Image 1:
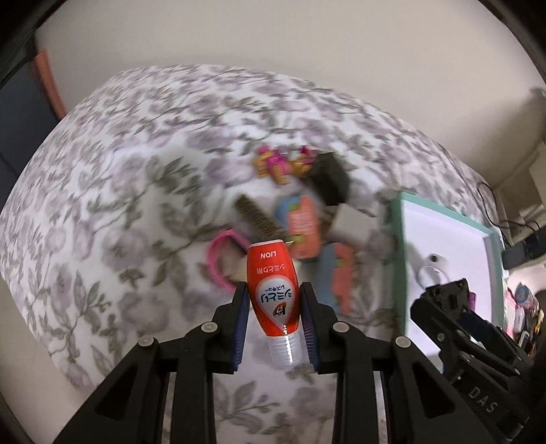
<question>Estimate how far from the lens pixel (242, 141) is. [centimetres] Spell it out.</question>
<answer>Twenty-seven centimetres.</answer>
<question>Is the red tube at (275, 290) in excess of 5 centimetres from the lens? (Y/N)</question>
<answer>Y.</answer>
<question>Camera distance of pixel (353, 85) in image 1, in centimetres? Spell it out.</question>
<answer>Thirty-six centimetres.</answer>
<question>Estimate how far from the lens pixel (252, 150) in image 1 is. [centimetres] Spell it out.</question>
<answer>Twenty-seven centimetres.</answer>
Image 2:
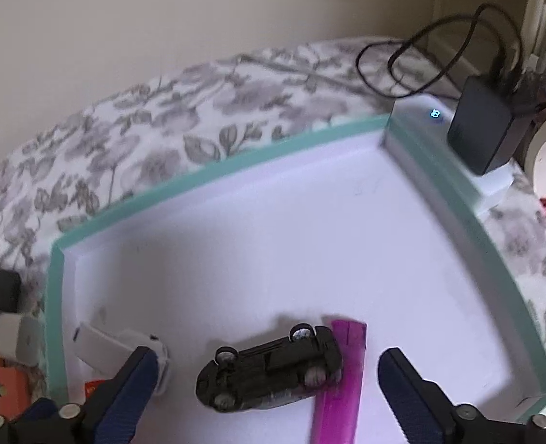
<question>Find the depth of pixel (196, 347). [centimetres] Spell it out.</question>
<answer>Sixteen centimetres.</answer>
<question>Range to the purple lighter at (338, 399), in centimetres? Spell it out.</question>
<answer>Thirteen centimetres.</answer>
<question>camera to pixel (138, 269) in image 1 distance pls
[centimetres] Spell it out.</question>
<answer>Nineteen centimetres.</answer>
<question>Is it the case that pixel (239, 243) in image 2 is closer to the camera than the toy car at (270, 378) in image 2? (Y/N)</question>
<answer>N.</answer>
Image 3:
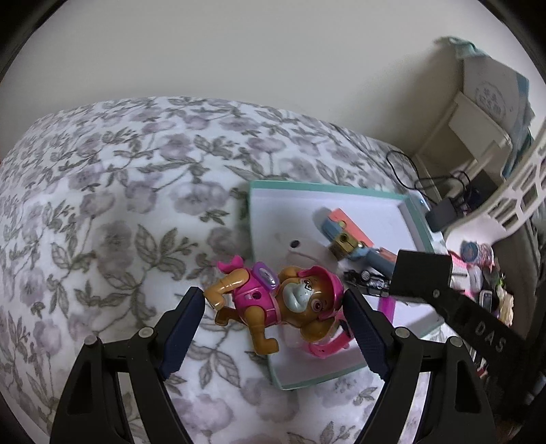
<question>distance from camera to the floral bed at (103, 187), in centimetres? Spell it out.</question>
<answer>Twenty-two centimetres.</answer>
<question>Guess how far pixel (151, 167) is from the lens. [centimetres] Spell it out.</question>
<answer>Twenty-six centimetres.</answer>
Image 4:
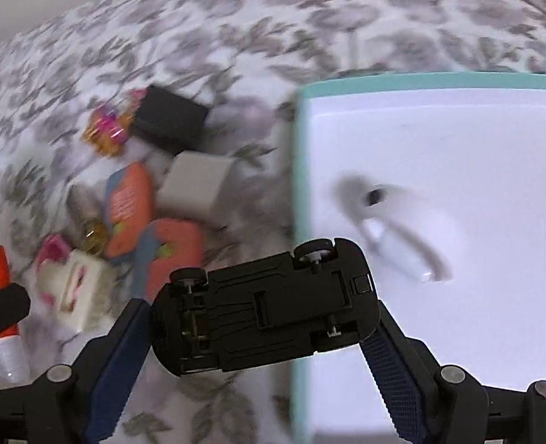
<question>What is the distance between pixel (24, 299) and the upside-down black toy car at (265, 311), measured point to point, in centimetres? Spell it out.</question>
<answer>Thirteen centimetres.</answer>
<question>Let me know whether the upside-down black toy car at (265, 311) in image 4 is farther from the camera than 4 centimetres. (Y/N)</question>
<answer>Y.</answer>
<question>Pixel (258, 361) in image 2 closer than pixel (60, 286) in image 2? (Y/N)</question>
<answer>Y.</answer>
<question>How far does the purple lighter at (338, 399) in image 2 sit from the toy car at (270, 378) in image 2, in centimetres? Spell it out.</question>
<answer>Four centimetres.</answer>
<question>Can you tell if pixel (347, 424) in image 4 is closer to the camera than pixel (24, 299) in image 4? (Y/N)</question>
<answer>N.</answer>
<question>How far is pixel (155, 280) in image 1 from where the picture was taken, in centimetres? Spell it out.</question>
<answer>Nineteen centimetres.</answer>
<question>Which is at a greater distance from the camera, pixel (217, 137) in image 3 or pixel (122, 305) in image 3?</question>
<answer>Pixel (217, 137) in image 3.</answer>
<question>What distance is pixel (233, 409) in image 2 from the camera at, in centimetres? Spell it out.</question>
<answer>Twelve centimetres.</answer>
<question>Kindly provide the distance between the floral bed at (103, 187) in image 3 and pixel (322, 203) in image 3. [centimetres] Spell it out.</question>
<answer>Thirty-two centimetres.</answer>
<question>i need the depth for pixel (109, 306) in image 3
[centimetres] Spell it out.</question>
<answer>Sixteen centimetres.</answer>
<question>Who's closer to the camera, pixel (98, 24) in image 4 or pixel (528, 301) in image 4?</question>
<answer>Pixel (528, 301) in image 4.</answer>
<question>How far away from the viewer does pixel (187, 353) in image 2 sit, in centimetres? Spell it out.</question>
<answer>Sixteen centimetres.</answer>
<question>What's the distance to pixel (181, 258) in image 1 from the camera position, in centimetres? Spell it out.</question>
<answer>Twenty centimetres.</answer>
